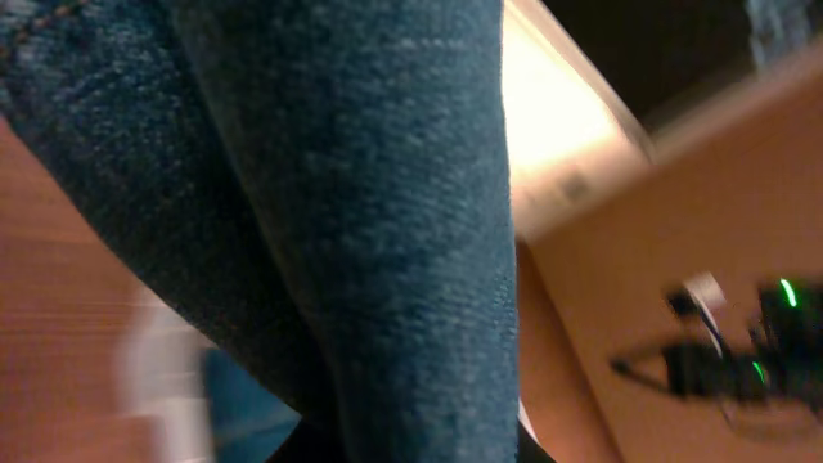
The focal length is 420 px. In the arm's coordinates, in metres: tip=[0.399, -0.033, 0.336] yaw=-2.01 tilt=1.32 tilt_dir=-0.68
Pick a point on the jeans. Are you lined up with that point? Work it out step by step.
Jeans: at (264, 136)
Going straight down, the gripper lands: below the image
Error right in the image: about -0.055 m
Error up in the image: about 0.005 m
Image right, in the arm's axes = (cos(yaw), sin(yaw)) = (cos(-2.01), sin(-2.01)) = (-0.425, -0.905)
Image up, in the arm's axes = (-sin(yaw), cos(yaw)) = (0.905, -0.425)
Move = error right * image right + error up * image up = -0.055 * (-0.425, -0.905) + 0.005 * (0.905, -0.425) = (0.028, 0.048) m
New position = tip + move = (0.399, -0.033) + (0.028, 0.048) = (0.427, 0.015) m
Length of the move = sqrt(0.028^2 + 0.048^2) = 0.056 m
Lined up (within 0.02 m)? 0.056 >= 0.02, so no
